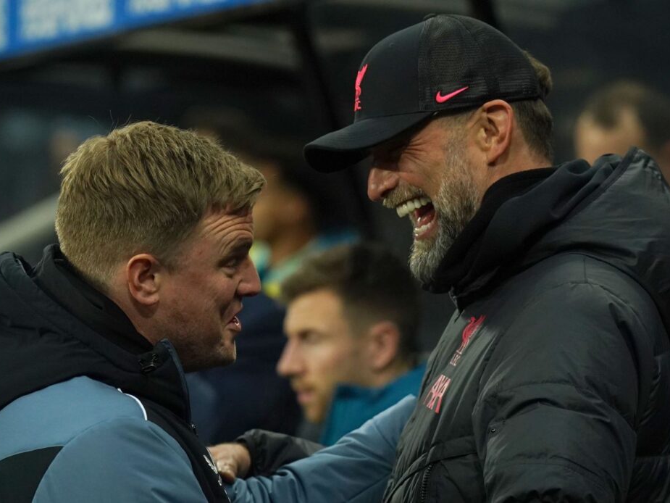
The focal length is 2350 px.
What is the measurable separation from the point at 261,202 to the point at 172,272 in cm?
569

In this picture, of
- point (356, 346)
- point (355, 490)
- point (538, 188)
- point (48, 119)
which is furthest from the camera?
point (48, 119)

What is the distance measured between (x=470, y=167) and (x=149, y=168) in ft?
2.29

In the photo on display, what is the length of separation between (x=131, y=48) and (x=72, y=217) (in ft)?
22.5

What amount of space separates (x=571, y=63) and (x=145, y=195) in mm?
4456

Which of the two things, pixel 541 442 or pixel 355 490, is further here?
pixel 355 490

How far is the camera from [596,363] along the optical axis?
3643mm

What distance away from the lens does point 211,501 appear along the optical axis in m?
3.94

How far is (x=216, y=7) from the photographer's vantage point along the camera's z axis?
9740mm

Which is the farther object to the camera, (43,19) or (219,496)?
(43,19)

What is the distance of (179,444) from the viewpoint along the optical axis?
3.87 m

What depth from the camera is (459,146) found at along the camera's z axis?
4.49 m

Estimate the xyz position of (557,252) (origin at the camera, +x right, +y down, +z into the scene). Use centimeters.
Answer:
(39, 0, 413)

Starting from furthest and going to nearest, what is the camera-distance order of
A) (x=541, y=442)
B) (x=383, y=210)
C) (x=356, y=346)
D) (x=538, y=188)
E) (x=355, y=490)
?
(x=383, y=210)
(x=356, y=346)
(x=355, y=490)
(x=538, y=188)
(x=541, y=442)

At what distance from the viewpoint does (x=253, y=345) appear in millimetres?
7686

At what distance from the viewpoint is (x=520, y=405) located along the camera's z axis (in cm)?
362

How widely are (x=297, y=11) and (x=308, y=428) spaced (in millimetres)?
2108

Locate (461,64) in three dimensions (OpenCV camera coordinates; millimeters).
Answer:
(238, -351, 4412)

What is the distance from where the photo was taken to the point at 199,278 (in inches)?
168

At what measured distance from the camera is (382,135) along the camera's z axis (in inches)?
174

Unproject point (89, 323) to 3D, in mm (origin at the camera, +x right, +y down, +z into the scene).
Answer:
(-412, 121, 3951)

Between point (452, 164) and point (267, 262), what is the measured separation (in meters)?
5.45

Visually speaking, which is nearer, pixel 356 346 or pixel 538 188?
pixel 538 188
